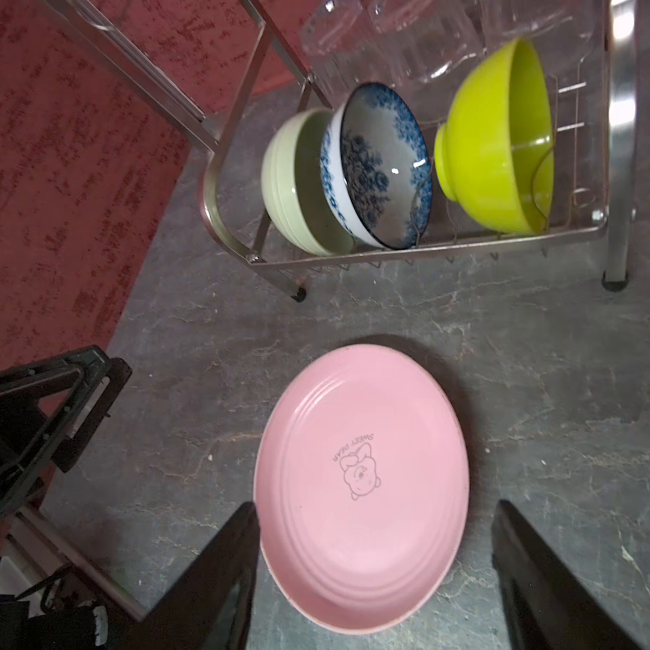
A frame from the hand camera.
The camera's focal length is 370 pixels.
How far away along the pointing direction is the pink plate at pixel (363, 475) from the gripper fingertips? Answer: 16.4 cm
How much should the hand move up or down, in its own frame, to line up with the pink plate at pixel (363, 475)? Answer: down: 17.0 cm
